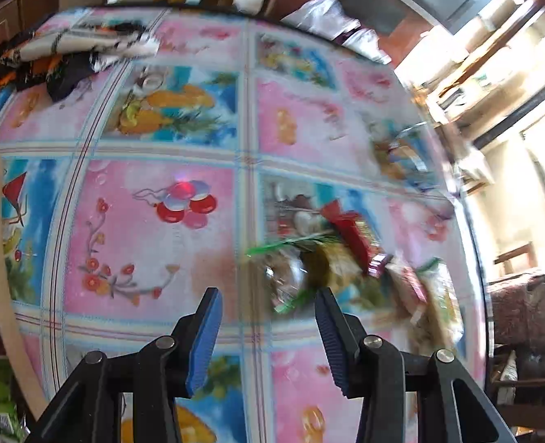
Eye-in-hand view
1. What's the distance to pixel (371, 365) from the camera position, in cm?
6.4 centimetres
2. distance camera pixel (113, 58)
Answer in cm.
19.6 centimetres
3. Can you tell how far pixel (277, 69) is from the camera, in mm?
293 millimetres
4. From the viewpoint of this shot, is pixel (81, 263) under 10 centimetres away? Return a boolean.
False
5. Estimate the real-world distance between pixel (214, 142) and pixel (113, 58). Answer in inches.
6.8 inches
